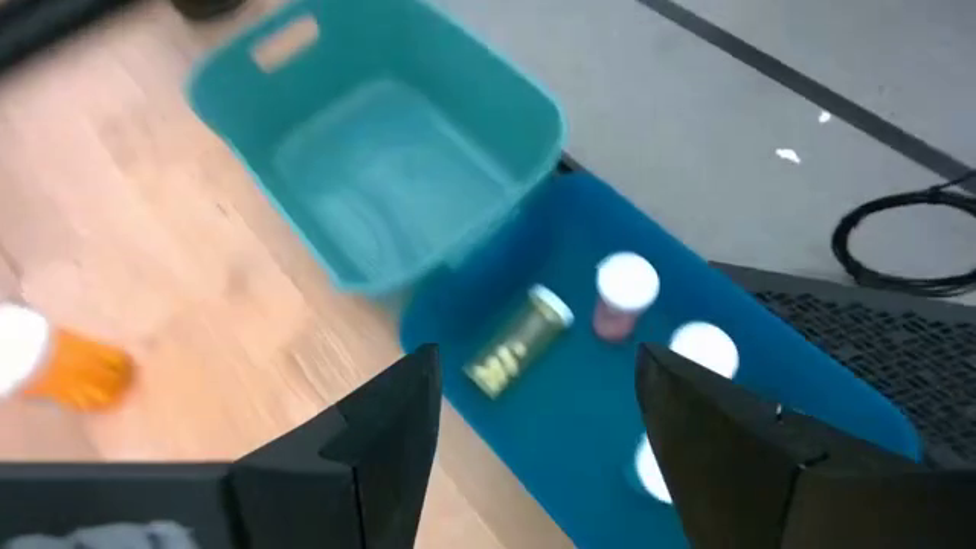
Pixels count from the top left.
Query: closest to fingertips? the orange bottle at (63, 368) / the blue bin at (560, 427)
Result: The blue bin
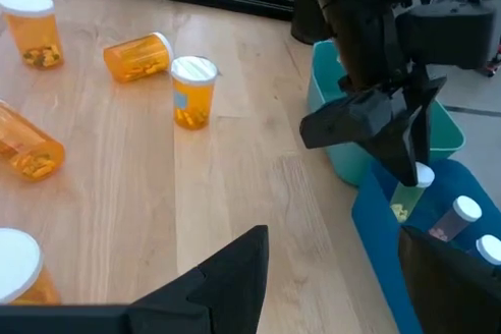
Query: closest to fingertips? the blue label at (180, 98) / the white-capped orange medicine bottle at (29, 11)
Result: The blue label
